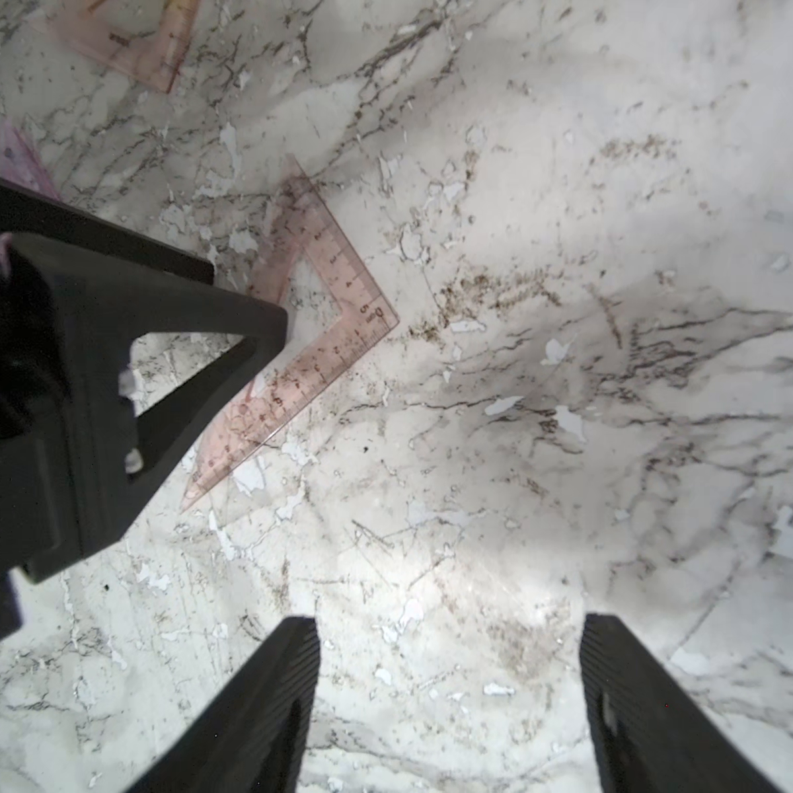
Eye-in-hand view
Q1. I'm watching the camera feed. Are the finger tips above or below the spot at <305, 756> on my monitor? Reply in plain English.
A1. In the photo, the finger tips are above the spot at <305, 756>.

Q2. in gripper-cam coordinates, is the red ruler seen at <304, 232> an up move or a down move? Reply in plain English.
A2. Up in the wrist-cam view.

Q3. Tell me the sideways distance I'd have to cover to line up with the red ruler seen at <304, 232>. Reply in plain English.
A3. Roughly 48 mm to the left.

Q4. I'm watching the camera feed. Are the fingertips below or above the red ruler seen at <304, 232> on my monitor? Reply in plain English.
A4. The fingertips appear below the red ruler seen at <304, 232> in the frame.

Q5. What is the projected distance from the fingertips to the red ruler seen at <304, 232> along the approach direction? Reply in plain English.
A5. The red ruler seen at <304, 232> is 101 mm ahead.

